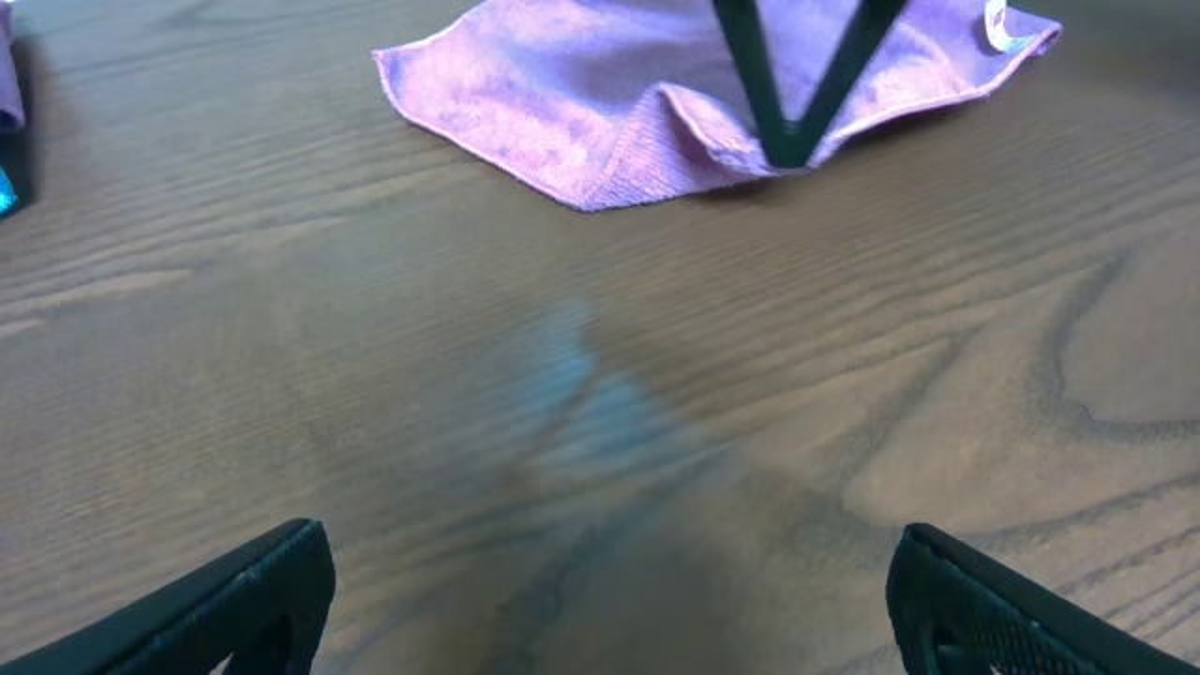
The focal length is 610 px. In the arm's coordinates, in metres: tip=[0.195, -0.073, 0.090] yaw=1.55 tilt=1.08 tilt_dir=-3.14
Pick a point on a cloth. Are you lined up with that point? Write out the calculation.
Cloth: pixel (582, 90)
Going straight down, the gripper lands at: (617, 655)
Gap right in the image ≈ -0.018 m
Gap up in the image ≈ 0.276 m
Image right, in the arm's axes = (cos(yaw), sin(yaw)) = (cos(1.55), sin(1.55)) = (0.021, 1.000)
Image up, in the arm's axes = (-sin(yaw), cos(yaw)) = (-1.000, 0.021)
Move = gap right * image right + gap up * image up = -0.018 * (0.021, 1.000) + 0.276 * (-1.000, 0.021) = (-0.276, -0.012) m
Goal = tip + move = (0.195, -0.073) + (-0.276, -0.012) = (-0.081, -0.085) m
Length of the move = sqrt((-0.276)^2 + (-0.012)^2) = 0.276 m
Lined up (within 0.02 m)? 0.276 >= 0.02, so no
